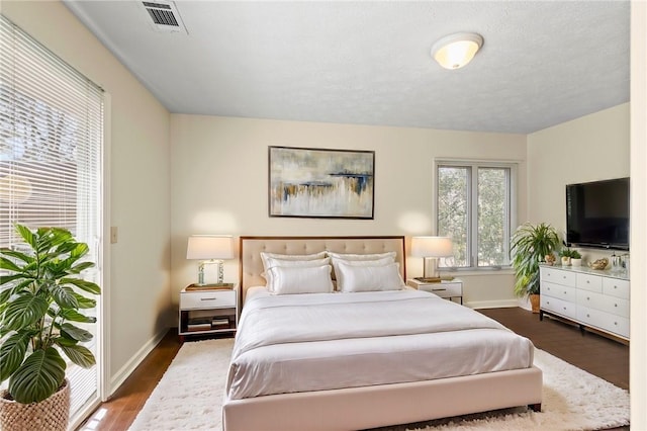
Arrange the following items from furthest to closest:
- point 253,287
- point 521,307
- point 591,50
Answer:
1. point 521,307
2. point 253,287
3. point 591,50

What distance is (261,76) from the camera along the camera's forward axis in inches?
110

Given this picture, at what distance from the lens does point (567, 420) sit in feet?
6.69

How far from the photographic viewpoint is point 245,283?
3.82 meters

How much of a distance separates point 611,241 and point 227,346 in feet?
14.0

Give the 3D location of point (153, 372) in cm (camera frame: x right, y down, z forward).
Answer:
(-147, 135, 273)

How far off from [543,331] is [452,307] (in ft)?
6.02

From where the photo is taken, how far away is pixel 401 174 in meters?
4.38

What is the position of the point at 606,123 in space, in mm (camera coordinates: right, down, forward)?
(3254, -1053, 3646)

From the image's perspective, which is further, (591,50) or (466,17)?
(591,50)

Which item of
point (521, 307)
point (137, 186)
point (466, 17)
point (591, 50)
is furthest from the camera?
point (521, 307)

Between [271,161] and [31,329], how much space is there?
9.56 ft

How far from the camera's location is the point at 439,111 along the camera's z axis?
370 cm

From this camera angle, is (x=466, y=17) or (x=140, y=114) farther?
(x=140, y=114)

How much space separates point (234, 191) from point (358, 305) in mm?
2133

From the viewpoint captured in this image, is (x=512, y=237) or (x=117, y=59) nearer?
(x=117, y=59)

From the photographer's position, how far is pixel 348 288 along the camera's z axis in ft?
11.1

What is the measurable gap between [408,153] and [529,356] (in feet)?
9.53

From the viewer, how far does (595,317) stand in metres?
3.37

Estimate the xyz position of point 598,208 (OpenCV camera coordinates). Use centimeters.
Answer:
(317, -8, 364)

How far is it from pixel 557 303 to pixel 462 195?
175cm

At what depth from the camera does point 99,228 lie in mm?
2260

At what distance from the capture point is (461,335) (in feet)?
7.11
